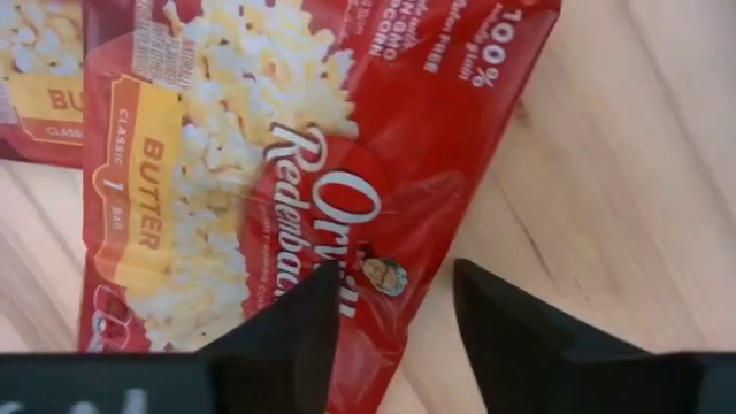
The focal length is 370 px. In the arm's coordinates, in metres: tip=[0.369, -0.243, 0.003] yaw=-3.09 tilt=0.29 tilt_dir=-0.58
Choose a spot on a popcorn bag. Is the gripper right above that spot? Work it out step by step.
Popcorn bag: at (294, 119)
Going straight down, the gripper lands at: (401, 272)
Error right in the picture ≈ -0.022 m
Error up in the picture ≈ 0.043 m
Picture right, in the arm's axes = (cos(yaw), sin(yaw)) = (cos(-3.09), sin(-3.09)) = (-0.999, -0.052)
Picture up, in the arm's axes = (-sin(yaw), cos(yaw)) = (0.052, -0.999)
Move = error right × picture right + error up × picture up = -0.022 × (-0.999, -0.052) + 0.043 × (0.052, -0.999) = (0.024, -0.042) m
New position = tip + move = (0.369, -0.243) + (0.024, -0.042) = (0.393, -0.285) m
Distance to move = √(0.024² + (-0.042)²) = 0.048 m
Lined up (within 0.02 m)? 0.048 ≥ 0.02, so no
